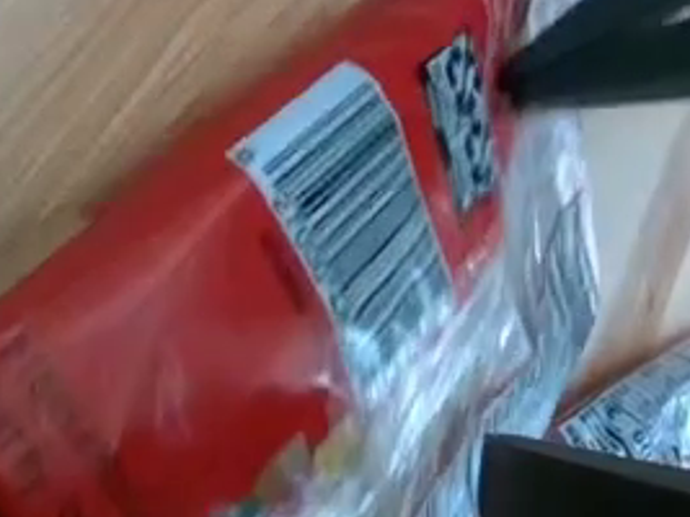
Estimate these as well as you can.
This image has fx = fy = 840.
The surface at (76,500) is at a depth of 8.4 cm.
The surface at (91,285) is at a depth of 8.8 cm.
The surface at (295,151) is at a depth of 11.3 cm.
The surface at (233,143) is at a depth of 10.7 cm.
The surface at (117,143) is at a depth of 11.1 cm.
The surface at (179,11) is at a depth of 11.8 cm.
